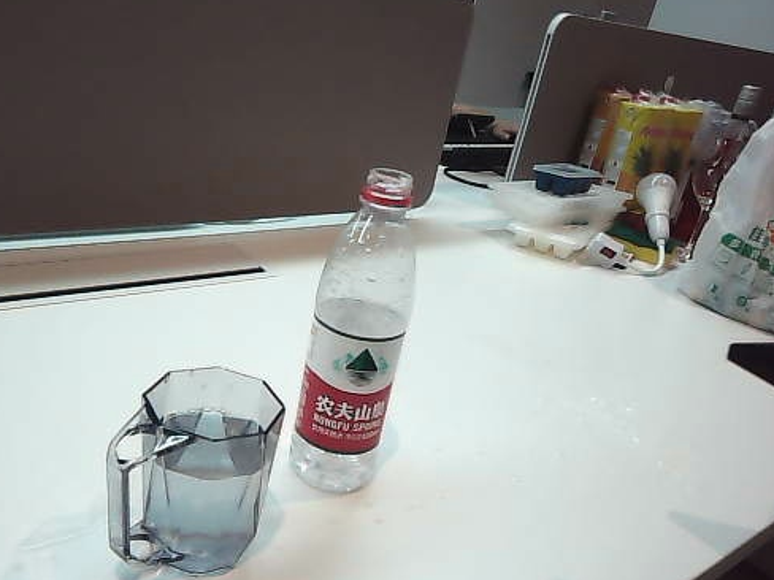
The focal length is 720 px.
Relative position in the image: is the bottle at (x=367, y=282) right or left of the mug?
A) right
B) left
A

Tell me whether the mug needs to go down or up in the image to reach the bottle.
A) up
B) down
A

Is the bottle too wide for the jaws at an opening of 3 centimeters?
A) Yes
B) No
A

